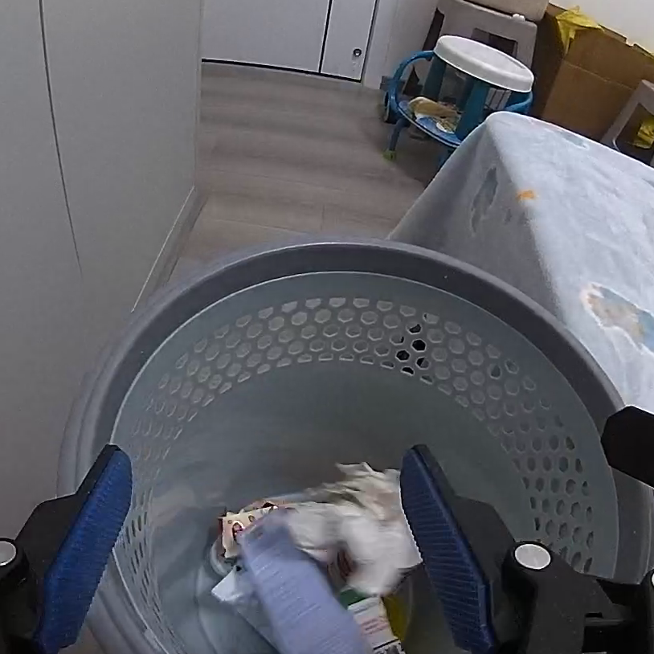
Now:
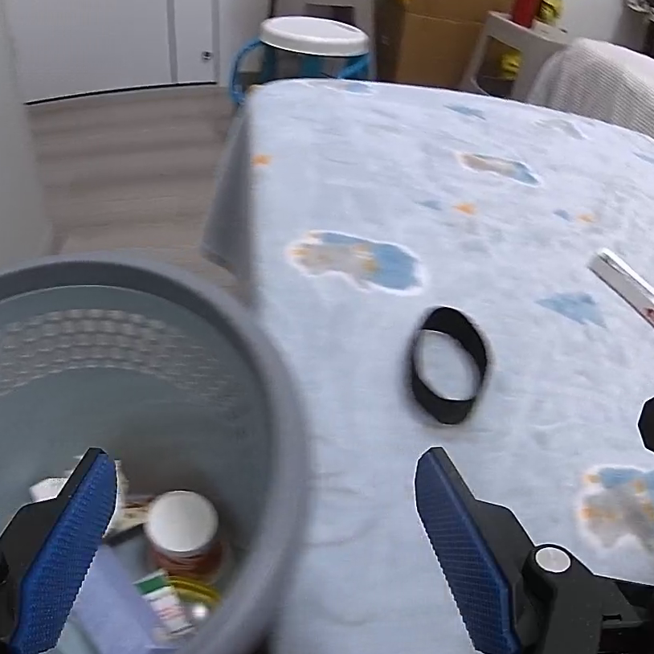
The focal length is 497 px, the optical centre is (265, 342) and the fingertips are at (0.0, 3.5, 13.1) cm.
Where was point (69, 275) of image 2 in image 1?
[371, 261]
